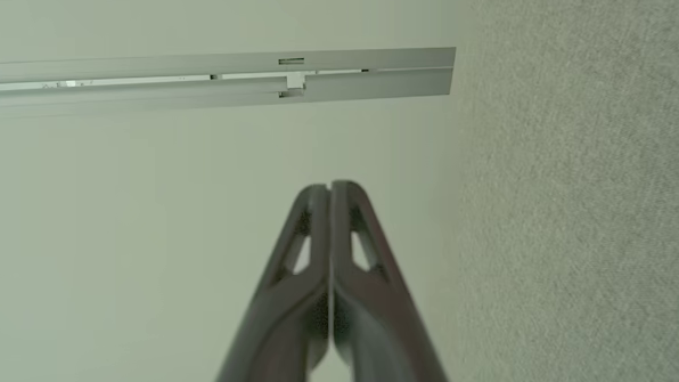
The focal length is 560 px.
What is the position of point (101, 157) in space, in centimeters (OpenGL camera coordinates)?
(-36.0, 5.0, -83.3)

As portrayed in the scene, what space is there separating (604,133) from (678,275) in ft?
0.198

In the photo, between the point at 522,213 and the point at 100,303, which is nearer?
the point at 522,213

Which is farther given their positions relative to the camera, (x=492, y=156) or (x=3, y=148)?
(x=3, y=148)

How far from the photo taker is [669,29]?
18.1 cm

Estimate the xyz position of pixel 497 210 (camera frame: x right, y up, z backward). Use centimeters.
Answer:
(9.3, -1.1, -33.7)

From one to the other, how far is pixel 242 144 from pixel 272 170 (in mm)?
67

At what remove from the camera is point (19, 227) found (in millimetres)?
893

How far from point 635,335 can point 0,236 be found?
95.7cm

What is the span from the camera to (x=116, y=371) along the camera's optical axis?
1.113m

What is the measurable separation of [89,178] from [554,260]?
76.2 cm

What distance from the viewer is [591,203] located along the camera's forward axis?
0.233 meters

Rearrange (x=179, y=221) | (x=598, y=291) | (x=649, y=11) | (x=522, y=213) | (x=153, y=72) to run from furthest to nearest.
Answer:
(x=179, y=221) → (x=153, y=72) → (x=522, y=213) → (x=598, y=291) → (x=649, y=11)

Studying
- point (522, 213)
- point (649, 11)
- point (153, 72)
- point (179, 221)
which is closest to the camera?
point (649, 11)

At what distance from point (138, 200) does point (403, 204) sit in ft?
1.412

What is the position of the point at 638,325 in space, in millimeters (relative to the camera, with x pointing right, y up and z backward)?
(109, -49, -211)

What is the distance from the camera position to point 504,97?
317 mm

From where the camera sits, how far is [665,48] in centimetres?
18.3

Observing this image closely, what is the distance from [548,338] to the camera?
0.918ft

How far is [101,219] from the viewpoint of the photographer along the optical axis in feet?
2.948

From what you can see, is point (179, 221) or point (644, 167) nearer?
point (644, 167)

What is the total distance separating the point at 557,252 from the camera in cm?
26.6

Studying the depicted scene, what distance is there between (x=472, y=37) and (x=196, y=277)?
748 millimetres
